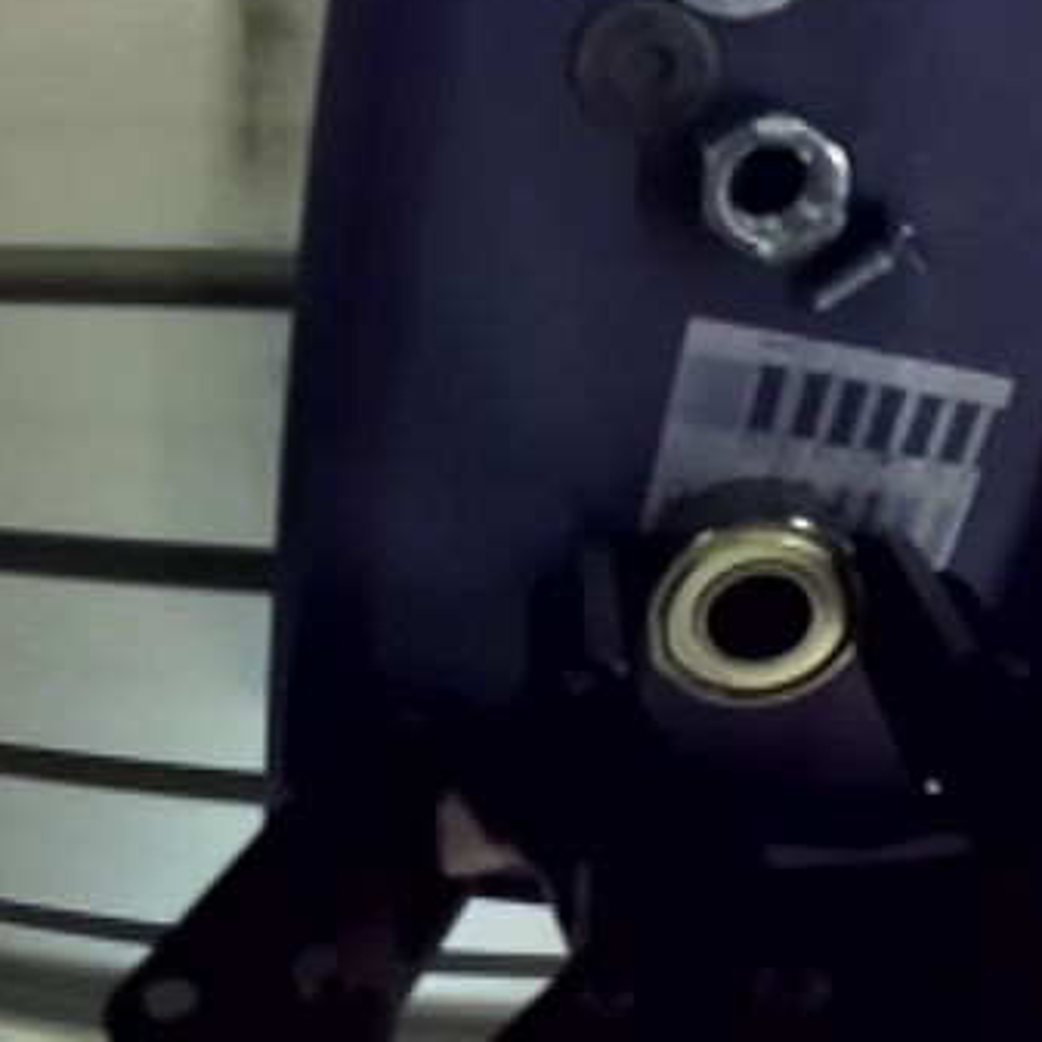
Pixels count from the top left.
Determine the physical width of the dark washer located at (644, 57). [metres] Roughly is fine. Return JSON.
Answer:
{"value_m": 0.02}
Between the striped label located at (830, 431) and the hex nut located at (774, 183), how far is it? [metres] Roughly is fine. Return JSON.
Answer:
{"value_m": 0.04}
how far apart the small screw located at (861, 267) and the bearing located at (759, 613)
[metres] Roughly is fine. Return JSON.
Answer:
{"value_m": 0.06}
